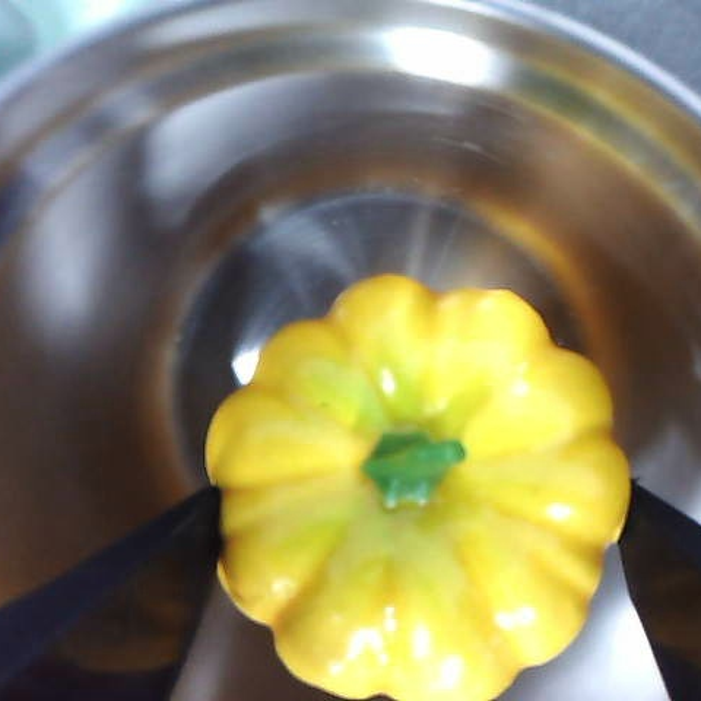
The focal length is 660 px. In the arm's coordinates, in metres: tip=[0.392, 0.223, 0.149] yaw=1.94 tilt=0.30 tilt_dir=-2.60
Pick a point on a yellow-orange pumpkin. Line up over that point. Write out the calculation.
Yellow-orange pumpkin: at (414, 482)
Spot straight below the gripper: (423, 506)
Offset right in the picture ≈ -0.001 m
Offset up in the picture ≈ 0.012 m
Picture right, in the arm's axes = (cos(yaw), sin(yaw)) = (cos(1.94), sin(1.94)) = (-0.361, 0.933)
Picture up, in the arm's axes = (-sin(yaw), cos(yaw)) = (-0.933, -0.361)
Move = offset right × picture right + offset up × picture up = -0.001 × (-0.361, 0.933) + 0.012 × (-0.933, -0.361) = (-0.011, -0.005) m
Goal = tip + move = (0.392, 0.223) + (-0.011, -0.005) = (0.381, 0.218) m
Distance to move = √((-0.011)² + (-0.005)²) = 0.012 m
Lined up before moving (within 0.02 m)? 0.012 < 0.02, so yes
